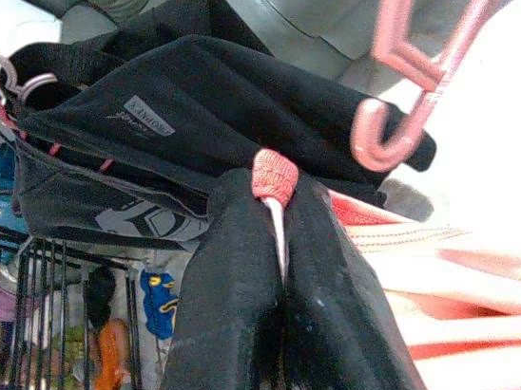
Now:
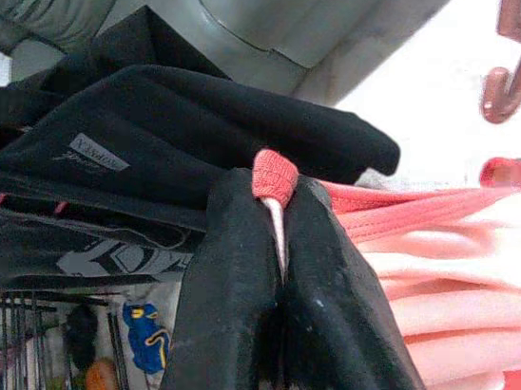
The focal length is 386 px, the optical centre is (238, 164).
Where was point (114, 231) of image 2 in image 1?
[152, 193]
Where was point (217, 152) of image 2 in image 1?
[259, 129]
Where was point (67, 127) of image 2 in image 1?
[124, 88]
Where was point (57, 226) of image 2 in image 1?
[101, 182]
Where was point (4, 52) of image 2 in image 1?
[56, 15]
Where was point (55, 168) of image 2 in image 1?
[108, 126]
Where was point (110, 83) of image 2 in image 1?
[169, 50]
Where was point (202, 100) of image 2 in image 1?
[252, 76]
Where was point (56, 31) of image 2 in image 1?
[107, 0]
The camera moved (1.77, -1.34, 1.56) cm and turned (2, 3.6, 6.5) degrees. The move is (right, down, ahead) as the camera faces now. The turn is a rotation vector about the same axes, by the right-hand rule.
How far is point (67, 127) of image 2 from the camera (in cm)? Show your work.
Match in image 1: (124, 88)
Lens distortion: small
Without the rotation = (124, 88) rotated by (-2, -3.6, -6.5) degrees = (91, 115)
Disparity in x = 91 − 67 = 24 px
Pixels from centre = 91 − 238 = -147 px
Depth = (focal length × move right − pixels from centre × move ahead) ÷ disparity = (386 × 1.77 − (-147) × 1.56) ÷ 24 = (683.22 − (-229.32)) ÷ 24 = 912.54 ÷ 24 = 38.0 cm
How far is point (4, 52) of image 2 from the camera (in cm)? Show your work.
Match in image 1: (56, 15)
Lens distortion: small
Without the rotation = (56, 15) rotated by (-2, -3.6, -6.5) degrees = (12, 49)
Disparity in x = 12 − 4 = 8 px, too small to triangulate
Depth ≈ 112.0 cm
